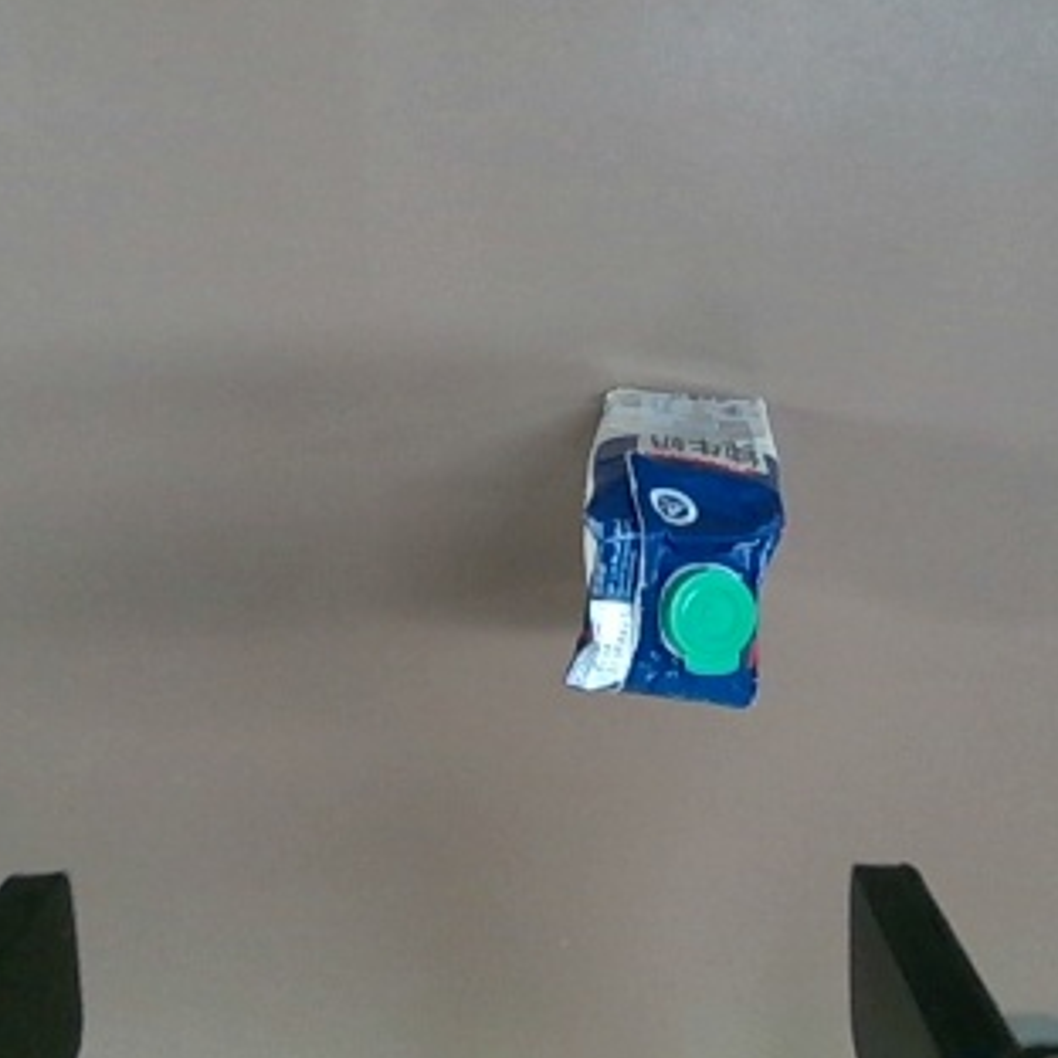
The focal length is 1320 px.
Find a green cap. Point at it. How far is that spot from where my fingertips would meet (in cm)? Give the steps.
Where the fingertips would meet: pixel (463, 890), depth ≈ 16.4 cm
Green cap: pixel (713, 612), depth ≈ 44.3 cm
Forward = object depth - fingertip depth = 44.3 - 16.4 = 27.9 cm
Right of the fingertips ≈ 6.6 cm
Down from the fingertips ≈ 0.8 cm
Distance = √(forward² + right² + down²) = √(27.9² + 6.6² + 0.8²) = 28.7 cm
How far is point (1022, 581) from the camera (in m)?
0.631
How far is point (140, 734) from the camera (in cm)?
68.4
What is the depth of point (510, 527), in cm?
64.7
